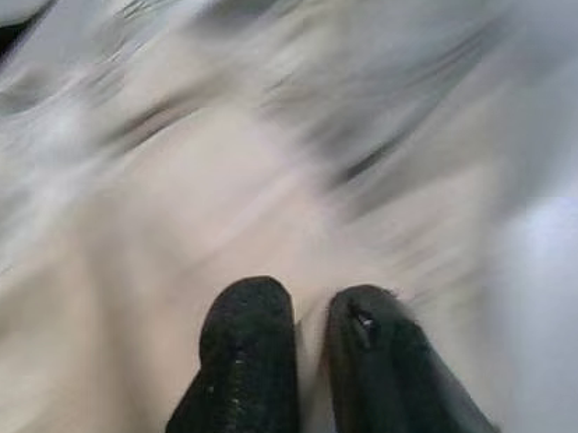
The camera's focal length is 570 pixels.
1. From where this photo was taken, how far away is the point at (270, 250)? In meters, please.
roughly 0.121 m
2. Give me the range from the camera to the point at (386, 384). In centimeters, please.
roughly 6.7 cm
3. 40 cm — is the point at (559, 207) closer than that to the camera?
yes
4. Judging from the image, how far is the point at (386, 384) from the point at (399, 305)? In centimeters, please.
roughly 2.3 cm
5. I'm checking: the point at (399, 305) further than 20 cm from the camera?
no
